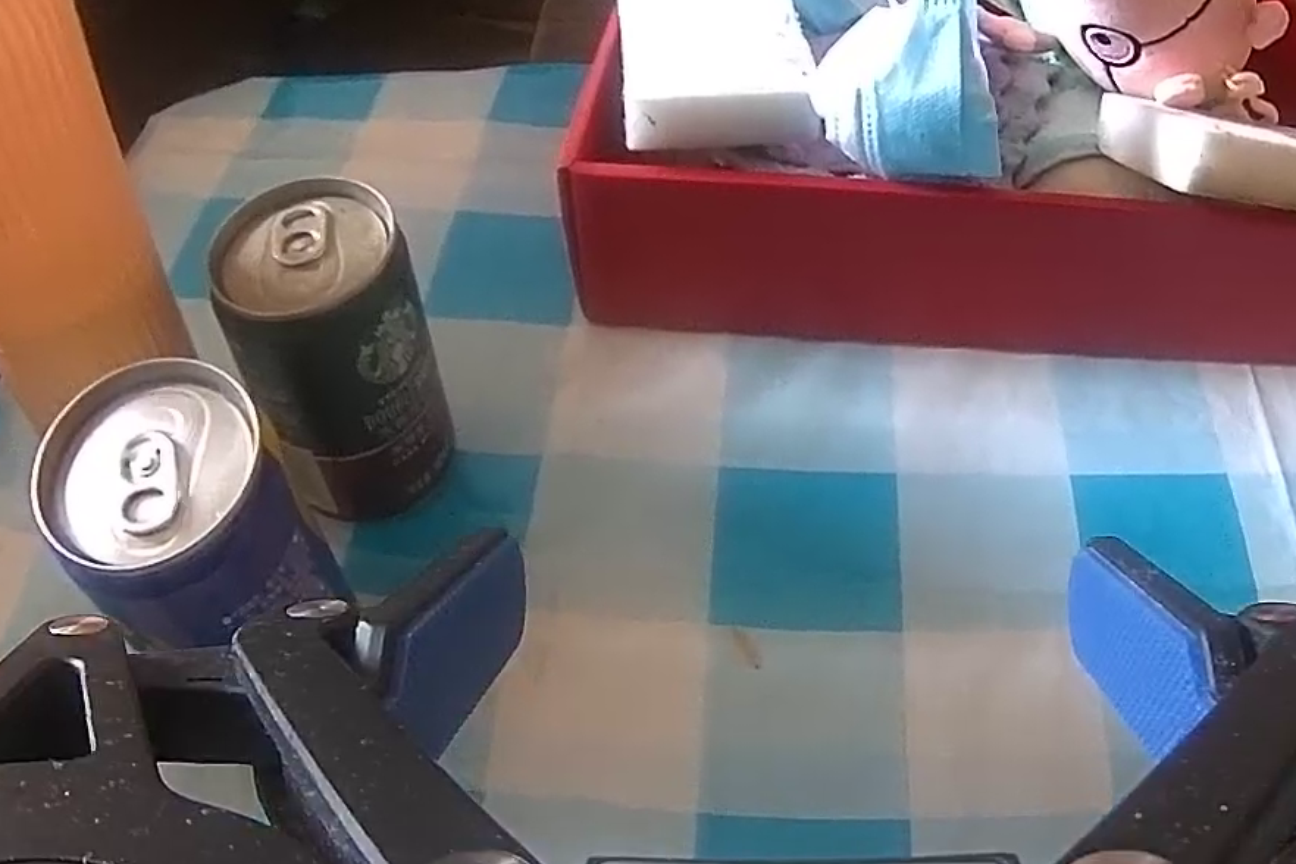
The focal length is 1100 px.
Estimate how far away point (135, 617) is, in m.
0.183
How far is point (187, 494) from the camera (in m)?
0.189
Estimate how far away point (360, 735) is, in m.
0.075
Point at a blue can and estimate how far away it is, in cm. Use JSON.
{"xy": [165, 506], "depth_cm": 18.6}
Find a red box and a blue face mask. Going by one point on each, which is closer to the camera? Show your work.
Red box: pixel (672, 247), depth ≈ 34.7 cm
Blue face mask: pixel (900, 94), depth ≈ 30.3 cm
Compare the depths: 30.3 < 34.7
Closer to the camera: blue face mask
